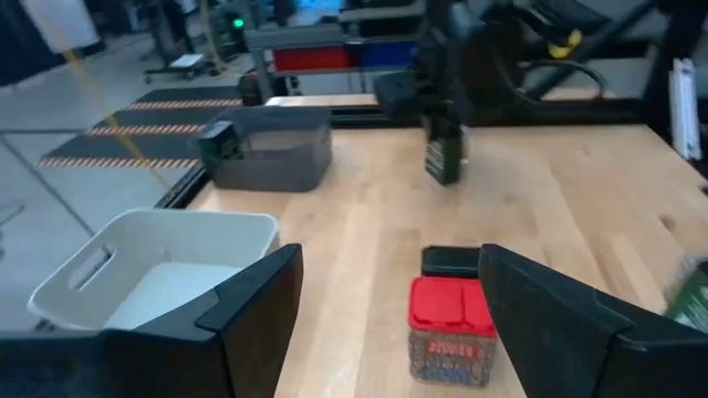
Query: Can you tell how far the red-lidded box at (449, 330) is from the camera? Answer in mm.
Result: 247
Query: Range to the dark tin at (453, 262)? Answer in mm.
Result: 291
Query: Depth reading at pixel (167, 66)? Answer in mm.
Result: 4379
Query: Which sits further from the lens, pixel (243, 86) or pixel (328, 231)?
Result: pixel (243, 86)
Query: Can you estimate how far the dark tin at (453, 262) is from the red-lidded box at (449, 330)? Answer in mm.
Result: 60
Query: Which is farther away in this picture, pixel (497, 230) or pixel (94, 63)?
Result: pixel (94, 63)
Query: Work out which of pixel (32, 163) and pixel (328, 133) is closer to the camera.
Result: pixel (328, 133)
